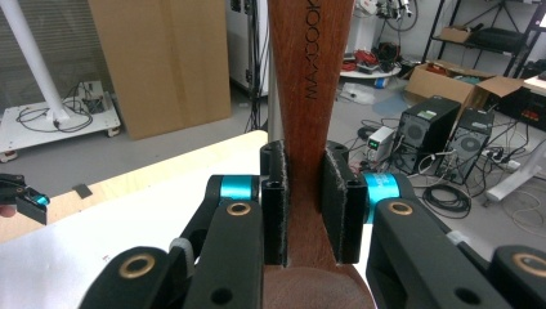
smooth reddish wooden spoon (x, y) = (308, 97)
deeper of the spot at pixel (456, 14) and the spot at pixel (402, 19) = the spot at pixel (402, 19)
proximity winner the spot at pixel (232, 216) vs the spot at pixel (453, 164) = the spot at pixel (232, 216)
